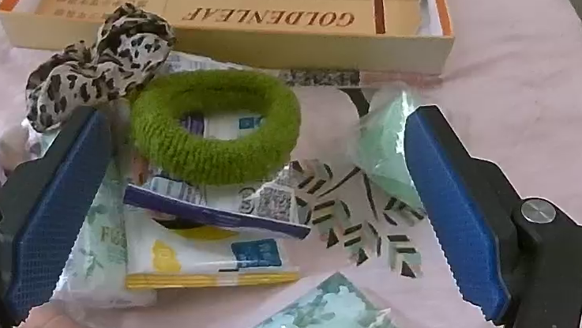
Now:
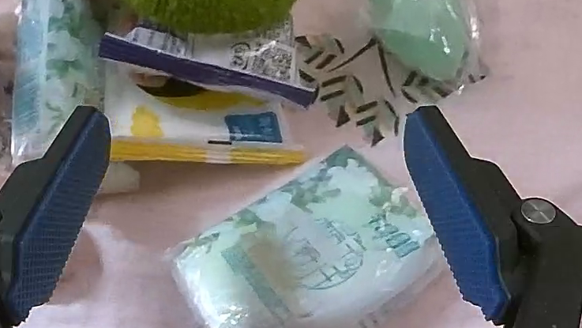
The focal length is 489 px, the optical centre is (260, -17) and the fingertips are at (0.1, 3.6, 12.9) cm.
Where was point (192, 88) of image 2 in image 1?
[204, 225]
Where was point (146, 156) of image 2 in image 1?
[166, 284]
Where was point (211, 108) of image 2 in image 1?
[220, 238]
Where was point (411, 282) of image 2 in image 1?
out of view
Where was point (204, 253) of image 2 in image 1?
out of view
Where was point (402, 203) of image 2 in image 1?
[385, 323]
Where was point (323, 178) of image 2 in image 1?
[319, 303]
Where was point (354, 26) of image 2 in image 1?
[341, 155]
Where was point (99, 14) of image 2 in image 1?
[112, 148]
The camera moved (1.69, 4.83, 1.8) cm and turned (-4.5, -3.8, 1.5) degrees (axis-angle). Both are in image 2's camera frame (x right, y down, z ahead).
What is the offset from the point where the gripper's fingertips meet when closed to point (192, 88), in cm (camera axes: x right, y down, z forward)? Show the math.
Match in image 1: (204, 225)
Lens distortion: too large to triangulate
Depth by eye ≈ 19.3 cm
Right of the camera = (x - centre x) · depth / focal length = (192 - 260) · 19.3 / 489 = -2.7 cm
Down from the camera = (y - centre y) · depth / focal length = (88 - (-17)) · 19.3 / 489 = 4.1 cm
Offset = (right, down, depth) - fingertips = (-2.7, 4.1, 19.3) - (0.1, 3.6, 12.9) = (-2.8, 0.5, 6.4) cm
Between the fingers? no
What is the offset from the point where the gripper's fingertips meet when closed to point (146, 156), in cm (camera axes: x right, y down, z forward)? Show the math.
Match in image 1: (166, 284)
Lens distortion: too large to triangulate
Depth by eye ≈ 16.1 cm
Right of the camera ≈ -4.0 cm
Down from the camera ≈ 6.1 cm
Offset = (right, down, depth) - fingertips = (-4.0, 6.1, 16.1) - (0.1, 3.6, 12.9) = (-4.1, 2.5, 3.2) cm
Between the fingers? no
